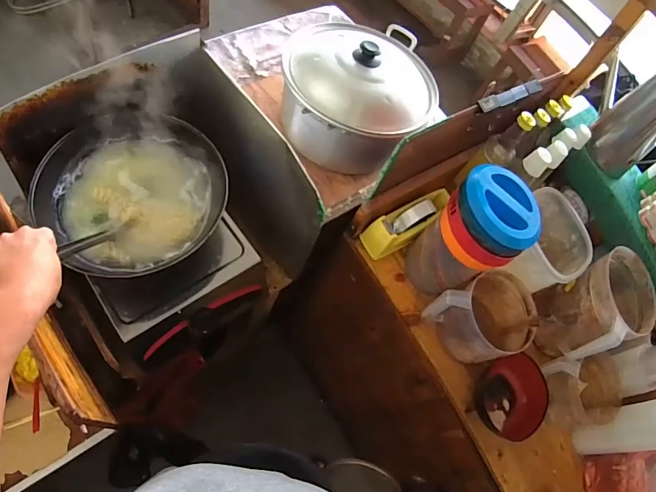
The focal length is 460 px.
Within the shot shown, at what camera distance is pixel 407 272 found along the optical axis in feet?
2.708

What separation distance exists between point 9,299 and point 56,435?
0.406 meters

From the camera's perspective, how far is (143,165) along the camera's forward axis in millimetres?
733

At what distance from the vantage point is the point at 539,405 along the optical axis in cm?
74.7

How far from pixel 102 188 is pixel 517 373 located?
80.8 cm

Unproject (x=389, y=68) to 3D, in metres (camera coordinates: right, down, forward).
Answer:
(0.136, -0.359, 0.869)

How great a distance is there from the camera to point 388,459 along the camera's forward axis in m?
1.142

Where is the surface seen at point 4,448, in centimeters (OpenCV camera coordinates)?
(-54.8, 34.0, 57.5)

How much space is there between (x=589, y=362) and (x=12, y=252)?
100.2cm

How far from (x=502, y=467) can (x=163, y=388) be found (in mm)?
783

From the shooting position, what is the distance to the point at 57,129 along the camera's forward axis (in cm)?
64.3

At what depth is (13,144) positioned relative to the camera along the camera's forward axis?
1.972 ft

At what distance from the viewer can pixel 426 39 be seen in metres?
2.431

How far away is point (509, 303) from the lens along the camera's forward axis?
78.0 cm

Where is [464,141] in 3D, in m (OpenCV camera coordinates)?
(0.244, -0.187, 0.764)

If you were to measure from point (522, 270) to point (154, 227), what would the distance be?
0.617 m

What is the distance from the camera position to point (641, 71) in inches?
57.63
